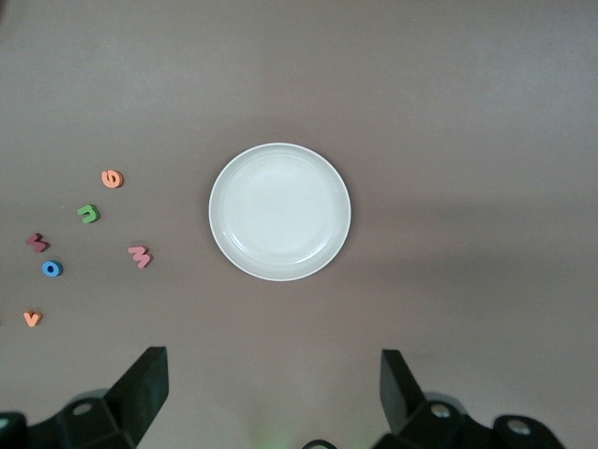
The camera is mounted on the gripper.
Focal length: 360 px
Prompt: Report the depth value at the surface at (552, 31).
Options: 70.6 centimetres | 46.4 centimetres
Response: 46.4 centimetres

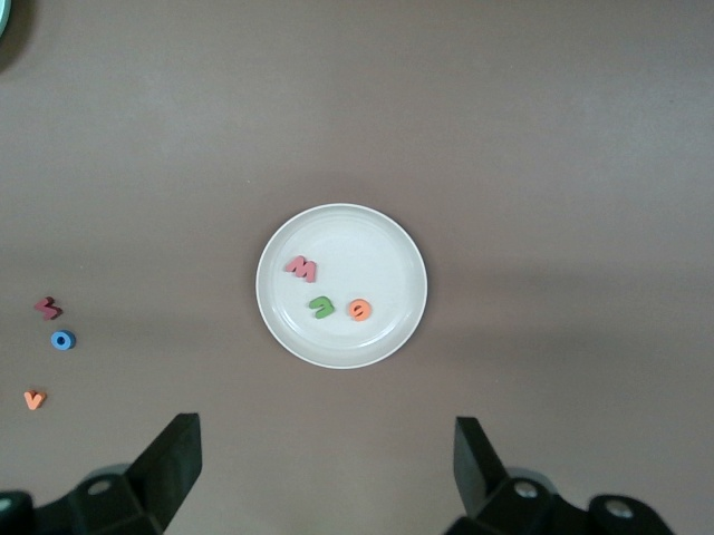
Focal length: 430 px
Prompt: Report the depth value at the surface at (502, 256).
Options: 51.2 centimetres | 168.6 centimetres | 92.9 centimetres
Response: 51.2 centimetres

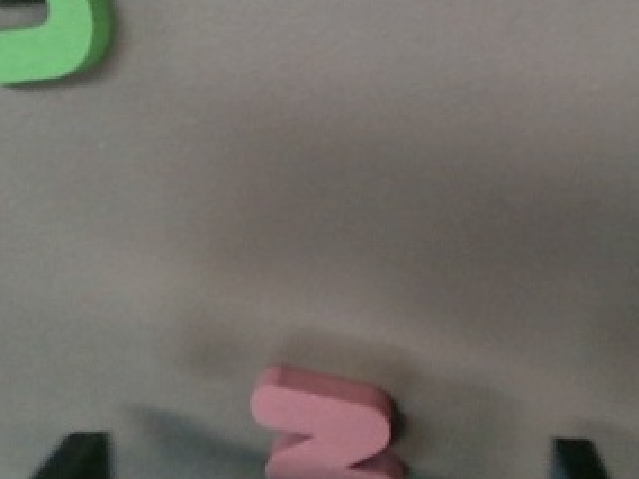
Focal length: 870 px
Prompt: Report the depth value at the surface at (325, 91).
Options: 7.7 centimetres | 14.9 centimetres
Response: 14.9 centimetres

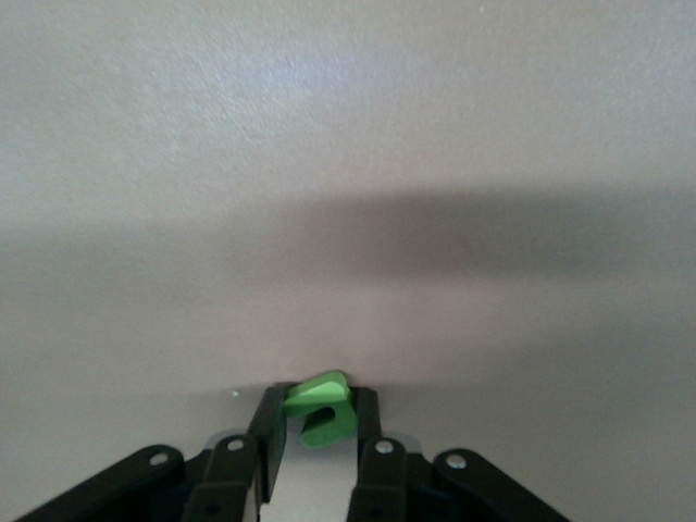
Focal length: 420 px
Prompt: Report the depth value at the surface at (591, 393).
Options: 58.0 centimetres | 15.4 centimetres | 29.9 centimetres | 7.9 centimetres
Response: 15.4 centimetres

